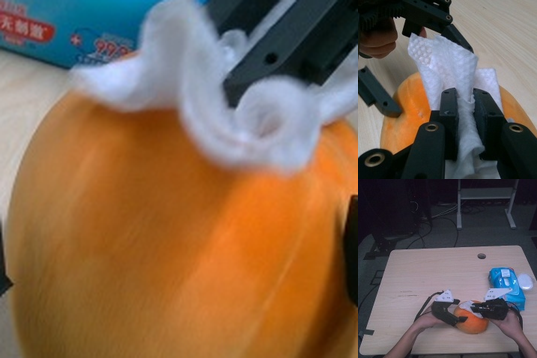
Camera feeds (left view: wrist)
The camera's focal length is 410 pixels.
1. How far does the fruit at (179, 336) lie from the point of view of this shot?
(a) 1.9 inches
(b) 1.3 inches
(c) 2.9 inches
c
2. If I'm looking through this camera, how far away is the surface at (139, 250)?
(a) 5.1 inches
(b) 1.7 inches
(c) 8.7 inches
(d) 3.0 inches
d
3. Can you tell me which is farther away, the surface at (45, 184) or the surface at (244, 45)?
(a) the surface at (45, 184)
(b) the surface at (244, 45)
b
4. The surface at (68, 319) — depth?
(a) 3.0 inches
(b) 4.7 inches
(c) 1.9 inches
a
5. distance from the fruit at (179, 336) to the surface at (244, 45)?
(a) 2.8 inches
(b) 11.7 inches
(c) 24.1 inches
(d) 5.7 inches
a
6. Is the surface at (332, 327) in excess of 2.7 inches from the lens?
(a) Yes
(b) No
a
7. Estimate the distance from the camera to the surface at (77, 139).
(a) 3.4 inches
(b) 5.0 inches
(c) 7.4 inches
a
